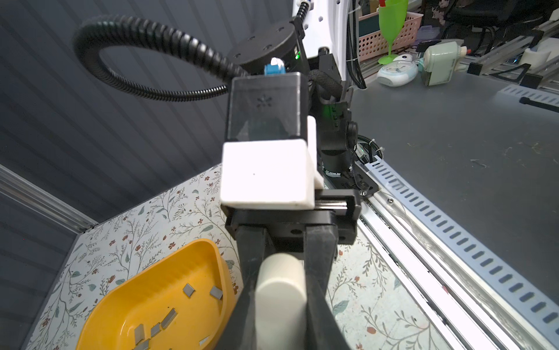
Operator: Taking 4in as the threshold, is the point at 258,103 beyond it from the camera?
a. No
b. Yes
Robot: a
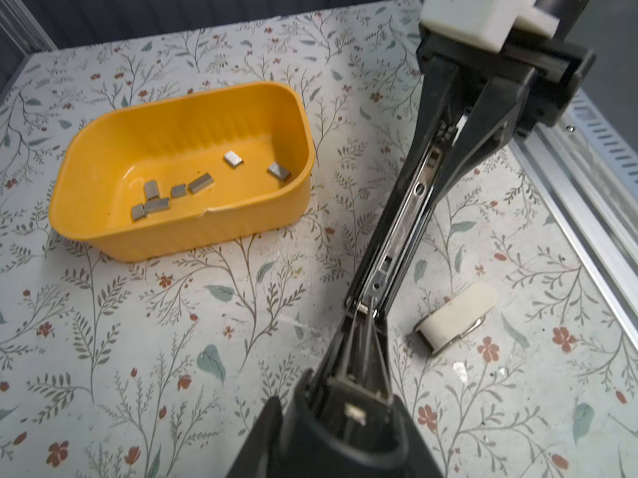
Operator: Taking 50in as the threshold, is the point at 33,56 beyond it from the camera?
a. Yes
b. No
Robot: b
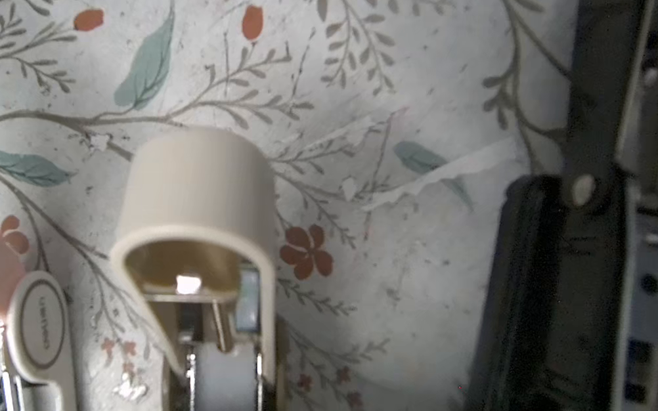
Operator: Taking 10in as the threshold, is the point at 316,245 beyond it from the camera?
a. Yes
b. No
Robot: b
